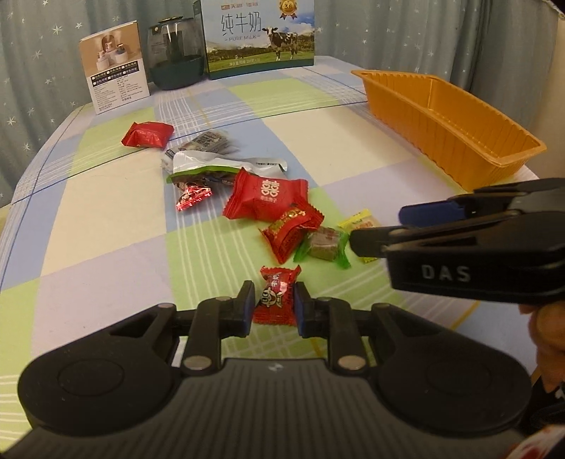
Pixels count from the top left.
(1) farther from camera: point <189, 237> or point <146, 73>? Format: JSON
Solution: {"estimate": "point <146, 73>"}
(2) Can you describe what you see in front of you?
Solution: A black gripper is around a small red-wrapped item on a checkered tablecloth, with more wrapped snacks, an orange basket, a milk carton box and a jar-like container beyond it.
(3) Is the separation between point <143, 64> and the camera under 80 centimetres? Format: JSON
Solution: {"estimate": true}
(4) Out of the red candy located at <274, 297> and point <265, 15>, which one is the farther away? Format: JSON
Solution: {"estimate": "point <265, 15>"}
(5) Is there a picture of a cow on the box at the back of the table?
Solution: Yes, there is.
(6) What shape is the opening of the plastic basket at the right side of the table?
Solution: The basket's opening is roughly rectangular.
